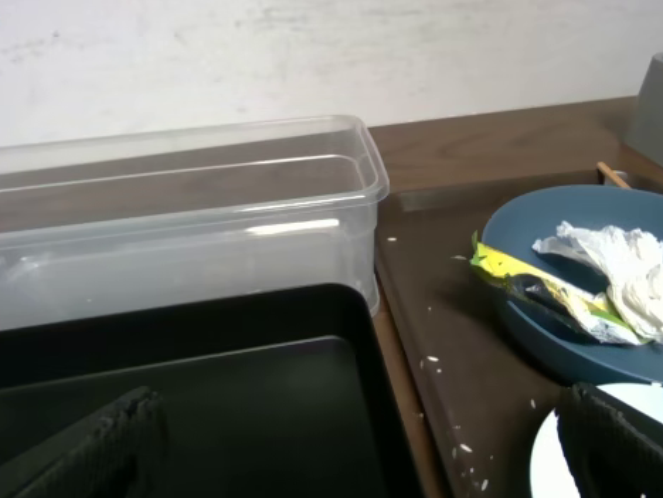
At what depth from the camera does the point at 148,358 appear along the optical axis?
30.5 centimetres

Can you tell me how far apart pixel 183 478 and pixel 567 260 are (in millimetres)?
301

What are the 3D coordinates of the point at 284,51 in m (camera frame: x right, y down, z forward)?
(-0.055, -0.233, 0.545)

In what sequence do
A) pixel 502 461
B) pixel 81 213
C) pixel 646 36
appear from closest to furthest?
1. pixel 502 461
2. pixel 81 213
3. pixel 646 36

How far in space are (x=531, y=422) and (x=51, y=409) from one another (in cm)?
28.4

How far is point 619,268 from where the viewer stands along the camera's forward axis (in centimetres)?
30.0

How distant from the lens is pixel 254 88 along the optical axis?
0.564 m

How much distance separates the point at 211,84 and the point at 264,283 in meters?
0.347

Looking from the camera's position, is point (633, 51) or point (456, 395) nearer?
point (456, 395)

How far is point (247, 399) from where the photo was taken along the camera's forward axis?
28.1 centimetres

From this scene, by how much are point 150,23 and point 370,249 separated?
387 millimetres

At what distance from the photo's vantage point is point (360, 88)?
58.6 centimetres

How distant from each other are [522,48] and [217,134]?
0.446 metres

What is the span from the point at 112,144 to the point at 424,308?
0.890ft

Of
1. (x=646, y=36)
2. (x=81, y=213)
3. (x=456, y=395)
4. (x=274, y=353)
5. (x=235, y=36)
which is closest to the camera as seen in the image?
(x=456, y=395)

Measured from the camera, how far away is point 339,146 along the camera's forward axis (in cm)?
37.2

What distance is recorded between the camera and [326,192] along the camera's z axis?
400mm

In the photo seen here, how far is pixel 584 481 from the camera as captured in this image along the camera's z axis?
83 millimetres

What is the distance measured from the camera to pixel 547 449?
200 mm

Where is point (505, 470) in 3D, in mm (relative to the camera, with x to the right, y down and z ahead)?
(91, 115, 234)

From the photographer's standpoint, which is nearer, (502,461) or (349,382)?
(502,461)

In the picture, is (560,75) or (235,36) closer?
(235,36)

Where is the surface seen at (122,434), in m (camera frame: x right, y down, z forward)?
(-0.039, 0.035, 0.088)
